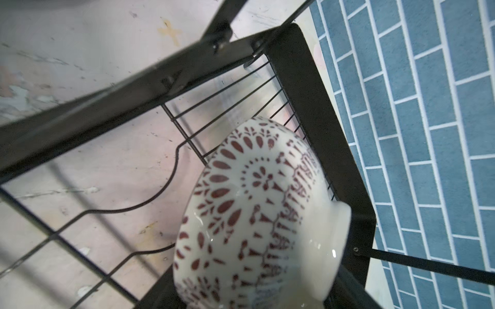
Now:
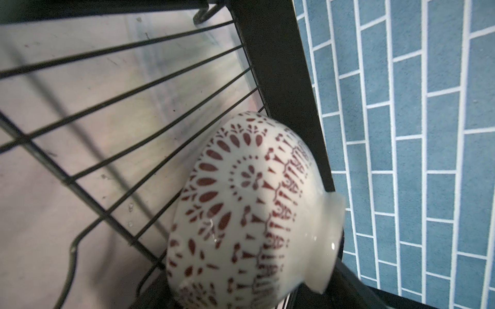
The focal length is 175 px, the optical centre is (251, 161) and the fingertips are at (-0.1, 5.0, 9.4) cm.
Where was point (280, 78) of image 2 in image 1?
[305, 93]
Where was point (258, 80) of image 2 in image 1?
[288, 96]
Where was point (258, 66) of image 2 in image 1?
[287, 86]
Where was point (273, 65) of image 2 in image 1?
[299, 84]
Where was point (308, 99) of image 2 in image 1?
[327, 106]
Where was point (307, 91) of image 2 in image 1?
[326, 100]
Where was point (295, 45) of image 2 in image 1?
[311, 67]
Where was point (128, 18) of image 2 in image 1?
[215, 79]
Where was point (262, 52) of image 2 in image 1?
[289, 76]
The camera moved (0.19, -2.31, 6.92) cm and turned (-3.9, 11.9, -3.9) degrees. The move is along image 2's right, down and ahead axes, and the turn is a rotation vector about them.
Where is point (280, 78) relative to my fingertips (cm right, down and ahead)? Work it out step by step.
Match in image 1: (305, 93)
Lens distortion: small
Corrected for the turn = (305, 93) rotated by (3.9, -11.9, 3.9) degrees = (273, 85)
Disparity in x = 273 - 280 = -7 px, too small to triangulate
Depth by eye: about 16.3 cm
Right of the camera: about 2.7 cm
Down from the camera: about -7.3 cm
From the fingertips = (right, down, depth) - fingertips = (2.7, -7.3, 16.3) - (-0.1, 5.0, 9.4) = (2.8, -12.3, 6.9) cm
Between the fingers? no
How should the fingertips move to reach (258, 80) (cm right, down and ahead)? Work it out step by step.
Match in image 1: (288, 96)
Lens distortion: small
Corrected for the turn = (288, 96) rotated by (3.9, -11.9, 3.9) degrees = (256, 85)
Disparity in y = 85 - 80 = 5 px, too small to triangulate
Depth by eye: about 17.5 cm
Right of the camera: about 0.7 cm
Down from the camera: about -7.6 cm
From the fingertips = (right, down, depth) - fingertips = (0.7, -7.6, 17.5) - (-0.1, 5.0, 9.4) = (0.8, -12.6, 8.1) cm
Between the fingers? no
